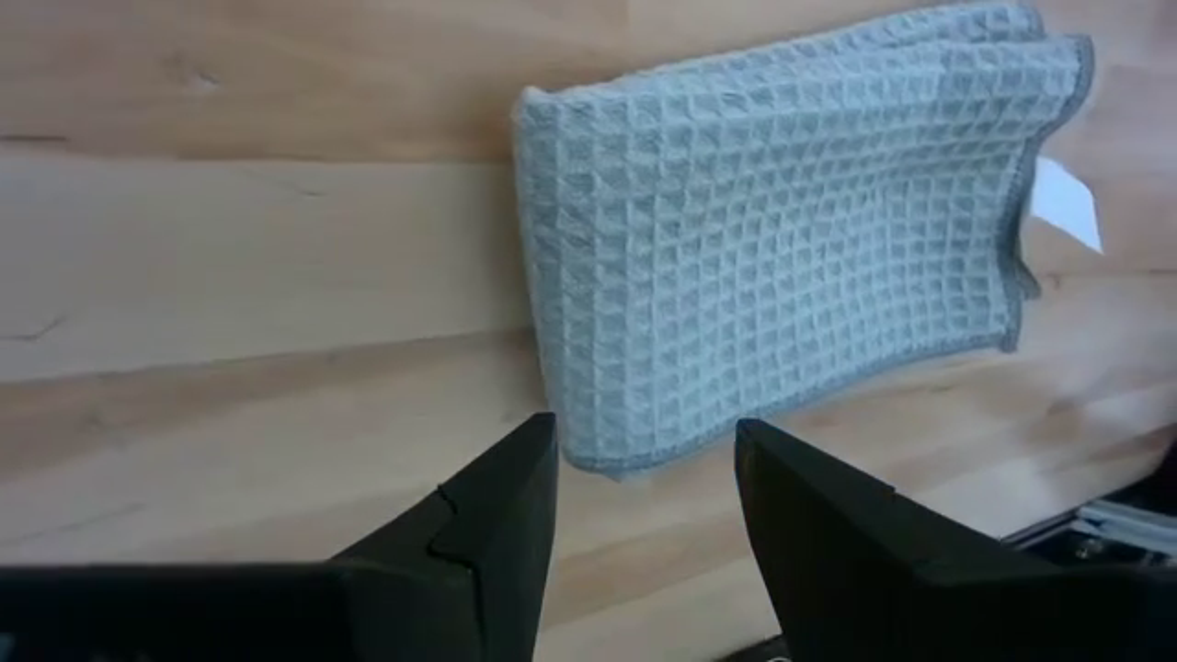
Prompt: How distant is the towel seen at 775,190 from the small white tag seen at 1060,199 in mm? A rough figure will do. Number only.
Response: 181

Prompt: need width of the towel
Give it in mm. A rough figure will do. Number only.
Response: 102

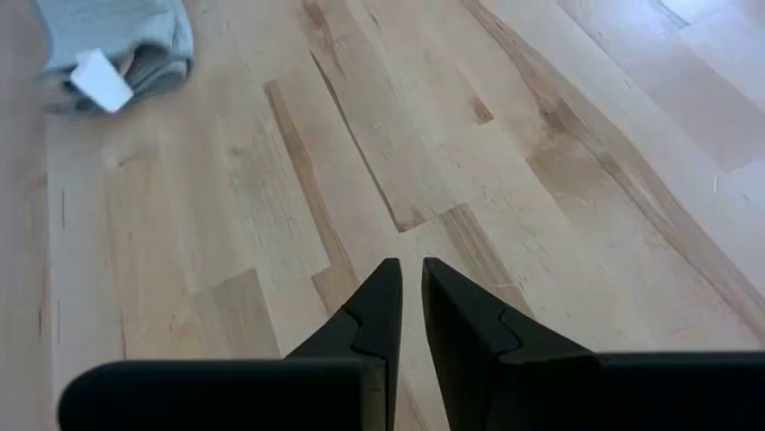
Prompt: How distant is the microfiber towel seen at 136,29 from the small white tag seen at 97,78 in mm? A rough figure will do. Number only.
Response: 52

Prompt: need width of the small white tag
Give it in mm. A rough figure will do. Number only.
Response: 27

